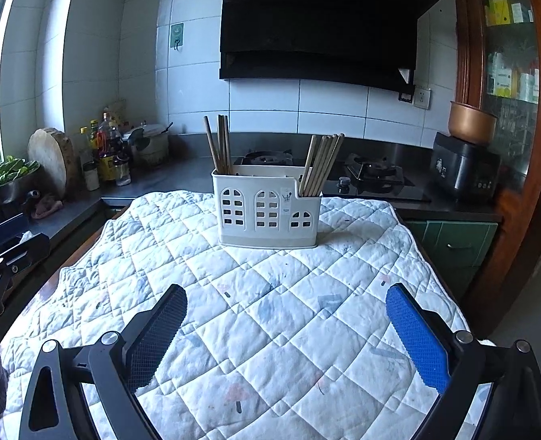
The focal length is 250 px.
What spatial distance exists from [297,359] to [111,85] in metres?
1.45

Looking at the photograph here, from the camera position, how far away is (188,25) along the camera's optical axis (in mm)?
898

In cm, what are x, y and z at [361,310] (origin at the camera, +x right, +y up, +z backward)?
(13.2, -13.4, -33.1)

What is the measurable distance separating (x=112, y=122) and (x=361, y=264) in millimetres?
1044

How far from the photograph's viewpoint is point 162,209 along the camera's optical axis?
2.039ft

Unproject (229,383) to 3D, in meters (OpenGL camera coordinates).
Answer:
(-0.049, -0.185, -0.235)

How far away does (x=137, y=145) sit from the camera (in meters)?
0.92

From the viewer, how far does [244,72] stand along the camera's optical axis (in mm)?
960

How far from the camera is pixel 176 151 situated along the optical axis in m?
1.18

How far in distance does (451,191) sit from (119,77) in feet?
5.65

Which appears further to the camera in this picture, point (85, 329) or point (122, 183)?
point (122, 183)

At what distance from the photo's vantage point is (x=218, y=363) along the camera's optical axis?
26.1 centimetres

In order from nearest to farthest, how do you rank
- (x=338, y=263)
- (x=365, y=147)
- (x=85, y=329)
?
1. (x=85, y=329)
2. (x=338, y=263)
3. (x=365, y=147)

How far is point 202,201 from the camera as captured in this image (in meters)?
0.66

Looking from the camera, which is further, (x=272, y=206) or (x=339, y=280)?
(x=272, y=206)

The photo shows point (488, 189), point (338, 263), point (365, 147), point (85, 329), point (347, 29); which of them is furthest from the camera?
point (365, 147)

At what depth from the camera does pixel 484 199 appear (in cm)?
71.2

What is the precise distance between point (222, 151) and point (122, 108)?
42.10 inches

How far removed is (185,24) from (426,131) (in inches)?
53.50

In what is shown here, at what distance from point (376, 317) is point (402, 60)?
1106 millimetres

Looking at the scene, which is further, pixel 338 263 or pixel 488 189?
pixel 488 189

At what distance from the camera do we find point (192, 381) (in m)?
0.23

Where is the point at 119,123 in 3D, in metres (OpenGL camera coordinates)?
(-0.818, 0.509, -1.075)
